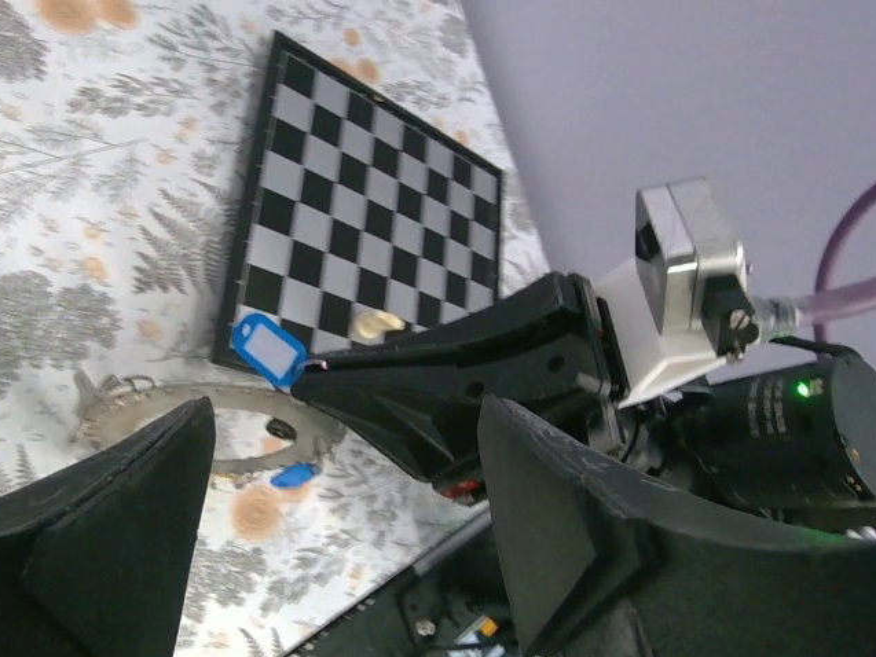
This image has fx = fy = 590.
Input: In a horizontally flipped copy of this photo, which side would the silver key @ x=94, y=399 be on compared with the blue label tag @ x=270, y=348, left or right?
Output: right
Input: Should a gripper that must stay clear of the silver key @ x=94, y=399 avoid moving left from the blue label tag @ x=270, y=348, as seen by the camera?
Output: yes
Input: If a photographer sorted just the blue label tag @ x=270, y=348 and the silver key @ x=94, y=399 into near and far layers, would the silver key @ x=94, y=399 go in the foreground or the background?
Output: the background
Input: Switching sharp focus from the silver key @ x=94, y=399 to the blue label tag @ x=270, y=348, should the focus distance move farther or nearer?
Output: nearer
